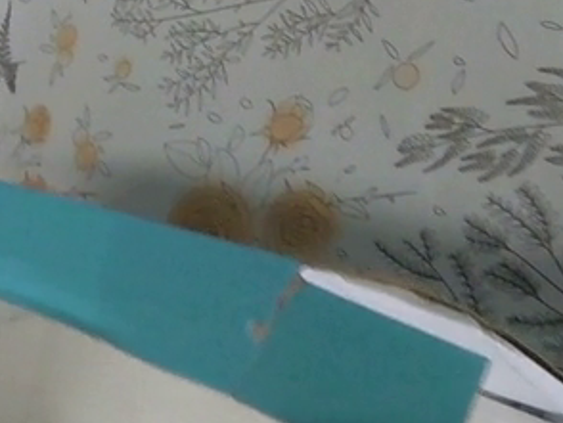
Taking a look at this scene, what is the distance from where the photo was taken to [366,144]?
267 millimetres

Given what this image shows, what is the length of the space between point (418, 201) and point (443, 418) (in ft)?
0.47

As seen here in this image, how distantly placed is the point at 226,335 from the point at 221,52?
7.52 inches

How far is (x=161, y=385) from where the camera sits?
11.86 inches

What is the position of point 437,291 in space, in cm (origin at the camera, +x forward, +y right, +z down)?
(25.0, 5.1, 2.6)

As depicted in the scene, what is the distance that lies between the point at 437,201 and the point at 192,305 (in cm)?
13.5

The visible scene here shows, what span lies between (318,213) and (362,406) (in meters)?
0.15

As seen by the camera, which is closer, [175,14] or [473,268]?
[473,268]

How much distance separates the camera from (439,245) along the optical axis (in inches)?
9.87

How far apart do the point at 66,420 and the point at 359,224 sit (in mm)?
162

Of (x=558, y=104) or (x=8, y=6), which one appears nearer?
(x=558, y=104)

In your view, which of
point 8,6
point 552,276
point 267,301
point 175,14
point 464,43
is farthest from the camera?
point 8,6

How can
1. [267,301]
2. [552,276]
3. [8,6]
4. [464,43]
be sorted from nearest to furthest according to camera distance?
[267,301] < [552,276] < [464,43] < [8,6]

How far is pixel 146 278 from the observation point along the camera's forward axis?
144 millimetres

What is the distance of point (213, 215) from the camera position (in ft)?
0.97

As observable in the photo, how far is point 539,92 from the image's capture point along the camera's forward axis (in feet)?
0.79

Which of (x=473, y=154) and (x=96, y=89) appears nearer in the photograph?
(x=473, y=154)

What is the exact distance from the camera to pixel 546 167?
0.775ft

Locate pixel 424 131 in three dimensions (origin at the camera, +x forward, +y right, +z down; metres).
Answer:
(0.257, 0.048, -0.027)

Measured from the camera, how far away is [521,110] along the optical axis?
0.24m

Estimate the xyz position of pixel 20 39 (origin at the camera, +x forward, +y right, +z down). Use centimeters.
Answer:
(36.7, -13.2, -8.7)

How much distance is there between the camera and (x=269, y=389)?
0.13m

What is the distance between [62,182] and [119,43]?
69 mm
